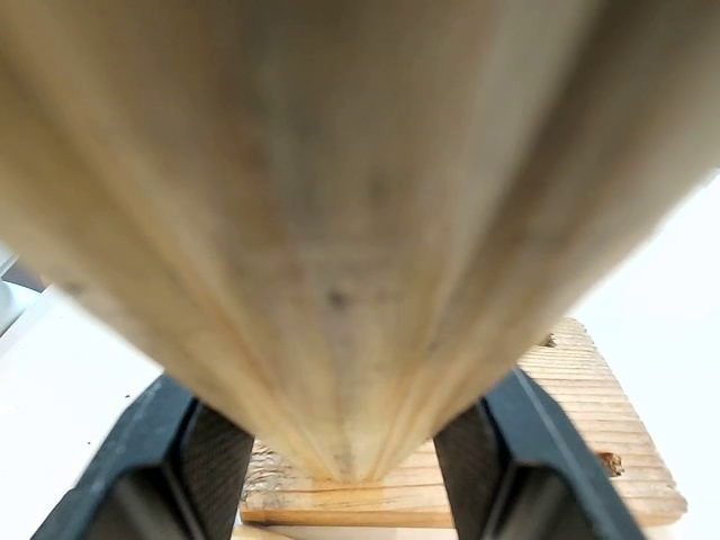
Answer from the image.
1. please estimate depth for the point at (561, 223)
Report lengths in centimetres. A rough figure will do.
4 centimetres
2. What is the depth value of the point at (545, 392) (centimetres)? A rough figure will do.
7 centimetres
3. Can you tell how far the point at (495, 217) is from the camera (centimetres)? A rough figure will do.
4 centimetres
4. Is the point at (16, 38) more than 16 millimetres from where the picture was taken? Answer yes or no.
yes
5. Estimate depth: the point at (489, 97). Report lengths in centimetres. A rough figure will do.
4 centimetres
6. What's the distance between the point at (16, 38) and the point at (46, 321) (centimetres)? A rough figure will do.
27 centimetres
